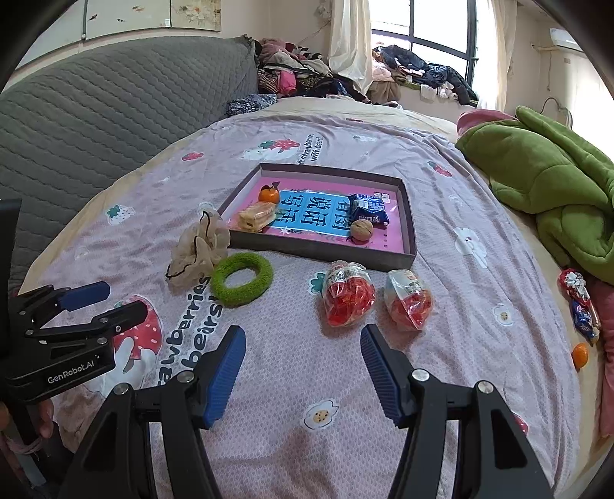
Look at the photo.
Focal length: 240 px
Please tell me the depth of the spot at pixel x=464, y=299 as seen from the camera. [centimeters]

25.3

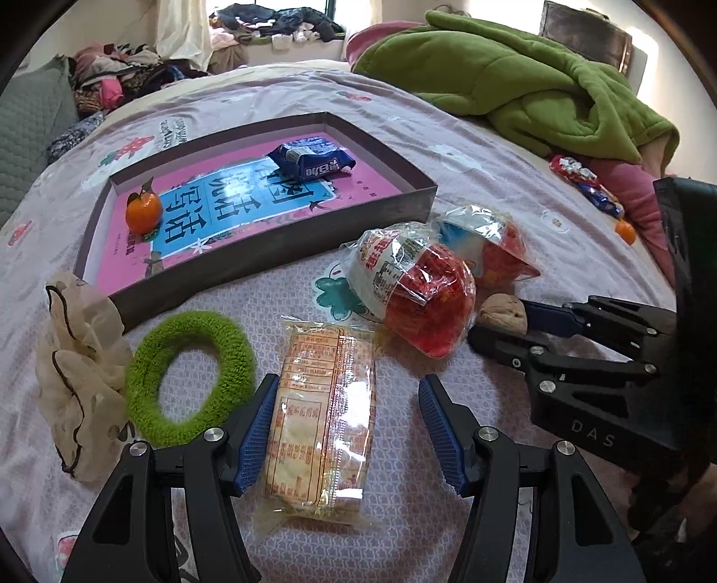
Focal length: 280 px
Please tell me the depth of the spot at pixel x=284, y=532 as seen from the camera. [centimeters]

8.5

